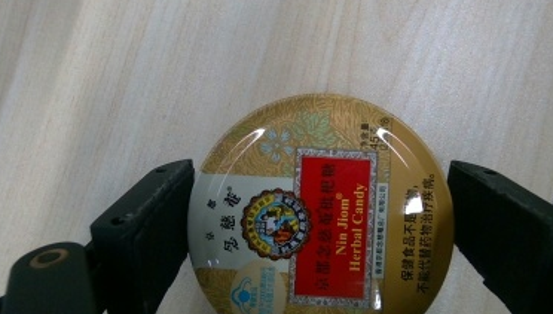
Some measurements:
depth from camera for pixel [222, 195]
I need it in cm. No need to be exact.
~8 cm.
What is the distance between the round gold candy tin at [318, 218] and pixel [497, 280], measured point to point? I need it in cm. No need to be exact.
~4 cm.
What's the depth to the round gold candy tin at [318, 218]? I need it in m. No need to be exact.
~0.08 m.
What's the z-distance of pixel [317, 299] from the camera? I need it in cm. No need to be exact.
~8 cm.
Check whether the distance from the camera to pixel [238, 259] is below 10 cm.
Yep.
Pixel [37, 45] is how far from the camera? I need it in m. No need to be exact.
~0.11 m.
